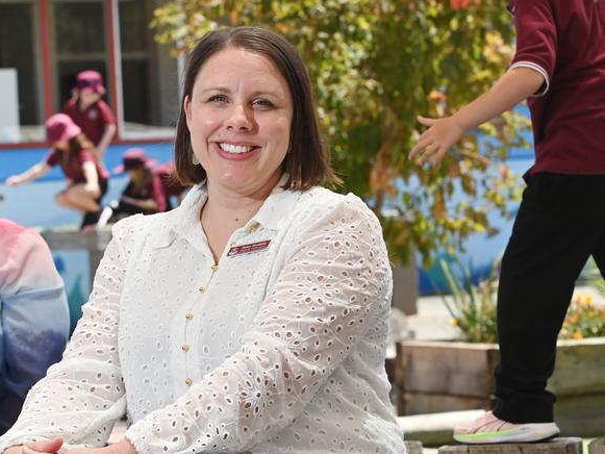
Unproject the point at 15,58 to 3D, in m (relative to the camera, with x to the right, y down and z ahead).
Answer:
(-2.67, -1.56, 15.02)

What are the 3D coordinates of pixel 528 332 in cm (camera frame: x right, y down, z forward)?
(65, 30, 459)

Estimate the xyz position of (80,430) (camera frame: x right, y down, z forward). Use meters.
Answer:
(-0.42, 0.39, 3.07)

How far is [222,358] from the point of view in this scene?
9.91 ft

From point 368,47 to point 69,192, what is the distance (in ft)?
13.6

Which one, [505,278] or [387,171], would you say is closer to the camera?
[505,278]

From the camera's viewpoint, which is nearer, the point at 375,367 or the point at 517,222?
the point at 375,367

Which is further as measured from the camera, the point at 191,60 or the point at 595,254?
the point at 595,254

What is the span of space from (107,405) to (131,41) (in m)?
12.4

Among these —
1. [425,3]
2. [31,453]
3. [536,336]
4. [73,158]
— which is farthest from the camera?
[73,158]

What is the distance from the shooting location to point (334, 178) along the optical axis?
327 cm

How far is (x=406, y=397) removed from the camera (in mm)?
7646

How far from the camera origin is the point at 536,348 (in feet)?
15.0

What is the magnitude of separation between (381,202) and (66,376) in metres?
6.83

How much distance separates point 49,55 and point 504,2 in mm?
6751

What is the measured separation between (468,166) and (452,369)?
321 cm

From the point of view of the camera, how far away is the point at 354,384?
303cm

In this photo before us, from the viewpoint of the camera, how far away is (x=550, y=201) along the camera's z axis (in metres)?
4.50

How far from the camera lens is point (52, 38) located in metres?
15.1

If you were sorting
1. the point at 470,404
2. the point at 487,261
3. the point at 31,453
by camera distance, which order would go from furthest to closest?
the point at 487,261 > the point at 470,404 > the point at 31,453

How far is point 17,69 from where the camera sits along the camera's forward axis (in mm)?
15021

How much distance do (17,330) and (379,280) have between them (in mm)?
1187

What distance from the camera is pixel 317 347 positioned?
9.59 ft
